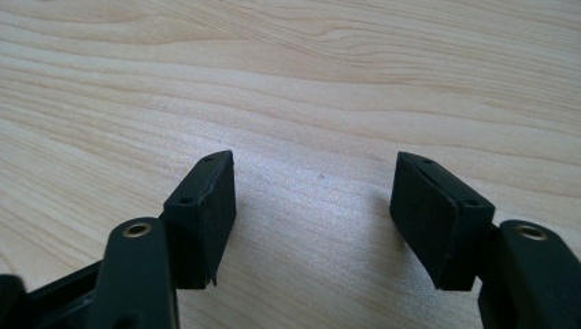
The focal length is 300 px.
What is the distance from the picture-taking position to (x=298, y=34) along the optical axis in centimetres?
15.4

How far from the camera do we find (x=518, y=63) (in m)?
0.14

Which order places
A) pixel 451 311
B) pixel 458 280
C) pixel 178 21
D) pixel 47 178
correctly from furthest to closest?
pixel 178 21 → pixel 47 178 → pixel 451 311 → pixel 458 280

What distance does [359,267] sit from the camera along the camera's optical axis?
0.318 feet

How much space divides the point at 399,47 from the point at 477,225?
0.371 ft

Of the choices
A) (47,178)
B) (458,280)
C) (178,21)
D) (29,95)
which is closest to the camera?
(458,280)

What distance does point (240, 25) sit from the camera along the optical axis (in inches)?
6.18

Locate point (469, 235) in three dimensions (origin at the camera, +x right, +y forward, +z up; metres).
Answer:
(0.039, 0.064, -0.015)

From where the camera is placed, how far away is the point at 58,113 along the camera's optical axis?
0.13 metres

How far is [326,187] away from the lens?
111 millimetres

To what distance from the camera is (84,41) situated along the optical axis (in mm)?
150

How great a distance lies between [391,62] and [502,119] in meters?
0.06

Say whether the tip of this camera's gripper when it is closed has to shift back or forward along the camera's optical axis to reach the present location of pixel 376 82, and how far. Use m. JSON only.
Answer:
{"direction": "forward", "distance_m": 0.025}

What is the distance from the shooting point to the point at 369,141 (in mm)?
121

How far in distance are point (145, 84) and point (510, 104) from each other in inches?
6.48

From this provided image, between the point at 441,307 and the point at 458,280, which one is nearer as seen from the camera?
the point at 458,280

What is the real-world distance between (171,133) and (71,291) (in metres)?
0.07

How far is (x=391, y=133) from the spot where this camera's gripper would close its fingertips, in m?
0.04

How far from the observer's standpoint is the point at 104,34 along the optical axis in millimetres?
153

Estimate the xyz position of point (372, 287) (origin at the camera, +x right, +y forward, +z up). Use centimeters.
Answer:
(2.6, 9.4, -3.9)

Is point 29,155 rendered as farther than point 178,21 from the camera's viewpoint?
No

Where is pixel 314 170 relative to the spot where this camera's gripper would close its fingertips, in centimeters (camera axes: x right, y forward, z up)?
(0.1, 0.2, 0.4)

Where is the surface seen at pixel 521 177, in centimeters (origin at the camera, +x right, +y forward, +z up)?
(8.9, 11.4, -0.5)

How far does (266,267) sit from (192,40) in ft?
0.39

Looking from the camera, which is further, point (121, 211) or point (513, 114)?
point (513, 114)

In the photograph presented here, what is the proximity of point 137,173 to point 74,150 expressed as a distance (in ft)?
0.10

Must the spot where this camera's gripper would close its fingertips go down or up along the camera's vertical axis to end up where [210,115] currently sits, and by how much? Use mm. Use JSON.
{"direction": "up", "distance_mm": 27}
